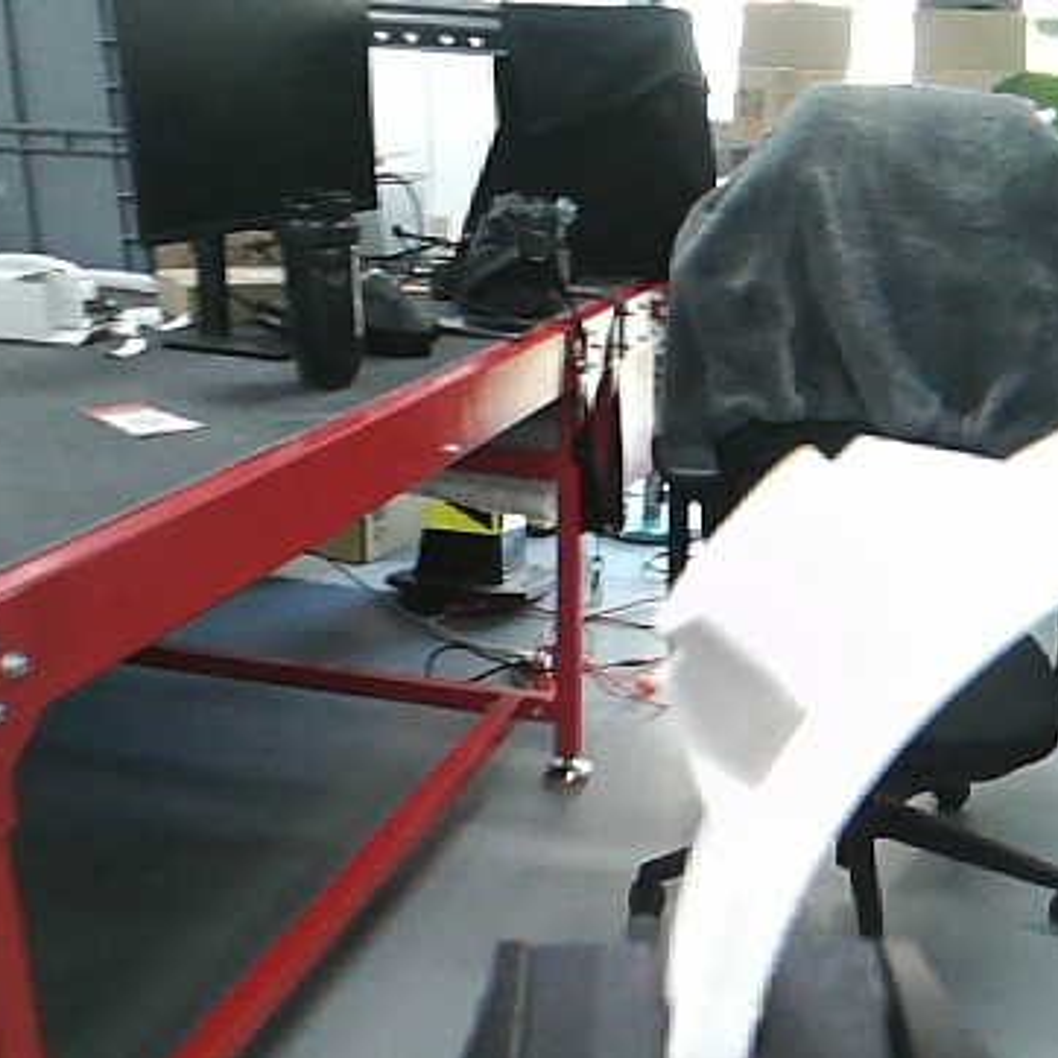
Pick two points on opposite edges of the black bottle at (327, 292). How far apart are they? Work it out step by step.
Real span ≈ 7.6 cm
Edges: (288, 295), (358, 290)
Span in the image = √((358 - 288)² + (295 - 290)²) = 70 px
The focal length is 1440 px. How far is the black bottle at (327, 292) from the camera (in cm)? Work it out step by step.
Distance from the camera = focal length × real span / span in the image = 1440 × 7.6 / 70 = 156.3 cm
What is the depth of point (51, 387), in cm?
141.6
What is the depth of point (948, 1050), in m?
0.092
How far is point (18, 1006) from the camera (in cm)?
106.2
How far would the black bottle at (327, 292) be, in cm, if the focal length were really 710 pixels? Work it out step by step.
Distance from the camera = focal length × real span / span in the image = 710 × 7.6 / 70 = 77.1 cm
